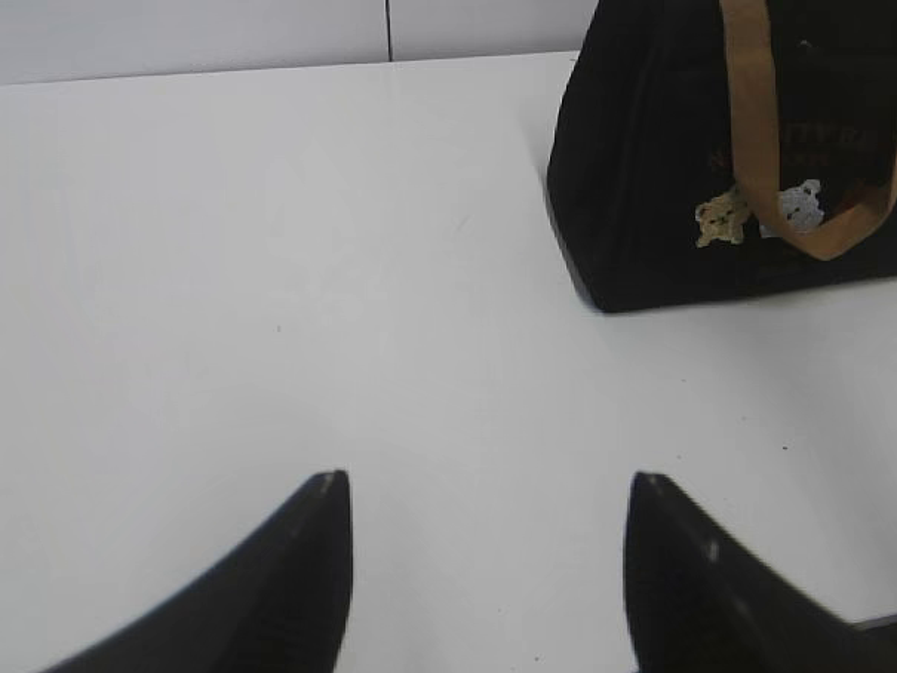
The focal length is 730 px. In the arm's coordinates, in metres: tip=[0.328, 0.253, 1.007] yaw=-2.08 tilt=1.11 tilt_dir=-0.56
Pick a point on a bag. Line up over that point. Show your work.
Bag: at (638, 178)
Going straight down, the gripper lands: below the image
Gap right in the image ~ 0.096 m
Gap up in the image ~ 0.279 m
Image right, in the arm's axes = (cos(yaw), sin(yaw)) = (cos(-2.08), sin(-2.08)) = (-0.487, -0.873)
Image up, in the arm's axes = (-sin(yaw), cos(yaw)) = (0.873, -0.487)
Move = gap right * image right + gap up * image up = 0.096 * (-0.487, -0.873) + 0.279 * (0.873, -0.487) = (0.197, -0.220) m
Target = tip + move = (0.328, 0.253) + (0.197, -0.220) = (0.525, 0.033) m
Length of the move = sqrt(0.197**2 + (-0.220)**2) = 0.295 m
Lined up to begin with (within 0.02 m)? 0.295 >= 0.02, so no
